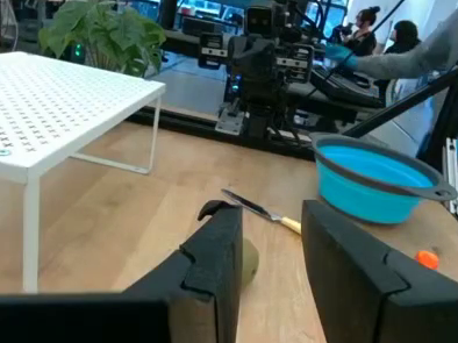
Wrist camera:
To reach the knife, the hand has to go right.
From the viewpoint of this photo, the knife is 490 millimeters away.
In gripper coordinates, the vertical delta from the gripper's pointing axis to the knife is 205 millimeters down.
